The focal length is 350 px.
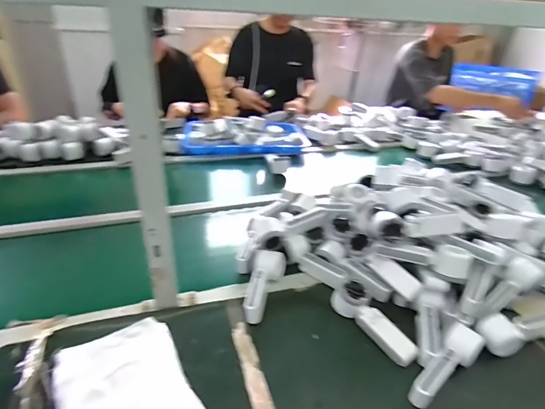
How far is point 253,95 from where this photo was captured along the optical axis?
1.508 metres

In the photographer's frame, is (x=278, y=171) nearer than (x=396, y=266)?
No

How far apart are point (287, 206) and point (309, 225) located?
12.8 cm

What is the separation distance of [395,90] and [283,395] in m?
1.722

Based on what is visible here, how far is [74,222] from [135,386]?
58.2 cm

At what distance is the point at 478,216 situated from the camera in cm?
80.5

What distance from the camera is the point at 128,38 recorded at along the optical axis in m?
0.410

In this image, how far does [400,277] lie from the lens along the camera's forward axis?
0.658m

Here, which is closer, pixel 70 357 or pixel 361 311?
pixel 70 357

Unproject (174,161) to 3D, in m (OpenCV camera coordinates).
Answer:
(-0.344, -0.151, 1.214)

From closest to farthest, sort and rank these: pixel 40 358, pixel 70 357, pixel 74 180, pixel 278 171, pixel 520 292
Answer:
pixel 70 357 < pixel 40 358 < pixel 520 292 < pixel 278 171 < pixel 74 180

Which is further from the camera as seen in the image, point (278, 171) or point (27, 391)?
point (278, 171)

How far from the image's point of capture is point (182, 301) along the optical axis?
2.147ft

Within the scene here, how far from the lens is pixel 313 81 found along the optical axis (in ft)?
6.181

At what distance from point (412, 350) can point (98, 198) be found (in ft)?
4.415

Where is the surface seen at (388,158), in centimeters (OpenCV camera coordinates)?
(49.3, -19.5, 147.0)

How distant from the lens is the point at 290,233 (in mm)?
754

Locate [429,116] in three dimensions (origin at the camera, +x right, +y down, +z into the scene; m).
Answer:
(0.778, -0.436, 1.720)

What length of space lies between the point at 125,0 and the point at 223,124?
973mm

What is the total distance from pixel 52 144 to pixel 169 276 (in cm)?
81.8

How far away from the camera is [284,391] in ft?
1.731

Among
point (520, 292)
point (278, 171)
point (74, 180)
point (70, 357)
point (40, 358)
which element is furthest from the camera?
point (74, 180)

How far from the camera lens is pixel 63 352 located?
1.586 feet
